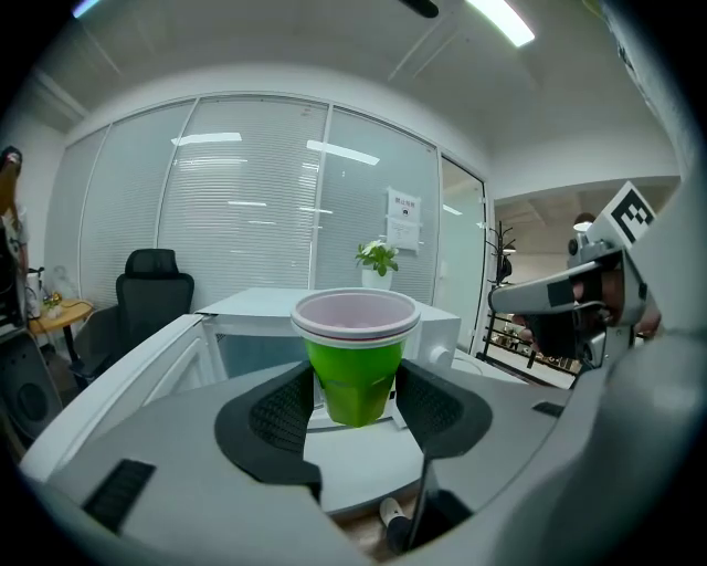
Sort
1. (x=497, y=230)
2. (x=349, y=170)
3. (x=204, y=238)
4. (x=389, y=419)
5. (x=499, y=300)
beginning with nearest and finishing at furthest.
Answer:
(x=499, y=300) < (x=389, y=419) < (x=204, y=238) < (x=349, y=170) < (x=497, y=230)

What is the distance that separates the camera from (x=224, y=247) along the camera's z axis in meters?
0.909

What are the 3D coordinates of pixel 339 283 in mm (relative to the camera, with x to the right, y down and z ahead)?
(-101, 26, 1197)

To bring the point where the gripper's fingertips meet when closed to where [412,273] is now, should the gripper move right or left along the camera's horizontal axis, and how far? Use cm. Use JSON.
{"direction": "right", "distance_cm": 50.3}

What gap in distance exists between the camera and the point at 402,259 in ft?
4.428

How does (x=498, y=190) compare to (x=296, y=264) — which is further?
(x=498, y=190)

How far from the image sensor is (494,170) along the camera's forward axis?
1673 mm

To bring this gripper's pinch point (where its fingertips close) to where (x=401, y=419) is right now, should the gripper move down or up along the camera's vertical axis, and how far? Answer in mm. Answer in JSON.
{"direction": "down", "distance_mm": 246}

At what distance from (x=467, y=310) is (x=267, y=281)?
7.015 feet

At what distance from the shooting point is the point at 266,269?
1.017 metres

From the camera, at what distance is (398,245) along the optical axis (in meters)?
1.318

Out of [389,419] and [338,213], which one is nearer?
[389,419]

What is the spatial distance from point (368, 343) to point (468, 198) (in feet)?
7.637

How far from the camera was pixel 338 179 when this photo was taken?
3.629 feet

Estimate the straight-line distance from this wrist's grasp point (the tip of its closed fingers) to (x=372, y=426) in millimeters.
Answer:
332

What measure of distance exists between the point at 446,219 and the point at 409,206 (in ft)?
1.706

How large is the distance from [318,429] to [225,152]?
155.0cm

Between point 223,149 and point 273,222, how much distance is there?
68.6 cm

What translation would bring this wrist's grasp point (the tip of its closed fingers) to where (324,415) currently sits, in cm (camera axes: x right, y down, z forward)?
(-6.8, 22.3, 17.3)

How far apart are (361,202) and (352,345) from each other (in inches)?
50.24

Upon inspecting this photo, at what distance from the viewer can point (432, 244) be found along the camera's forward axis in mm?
1447

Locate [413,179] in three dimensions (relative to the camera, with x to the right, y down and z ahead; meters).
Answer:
(0.537, -0.899, 1.315)

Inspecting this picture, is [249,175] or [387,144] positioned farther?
[387,144]

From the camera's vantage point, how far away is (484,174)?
1.682 meters

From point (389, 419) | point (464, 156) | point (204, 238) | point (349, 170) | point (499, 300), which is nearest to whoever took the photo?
point (499, 300)

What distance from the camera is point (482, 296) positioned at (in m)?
1.819

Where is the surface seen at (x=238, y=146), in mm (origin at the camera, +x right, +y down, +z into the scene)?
(-808, -935, 837)
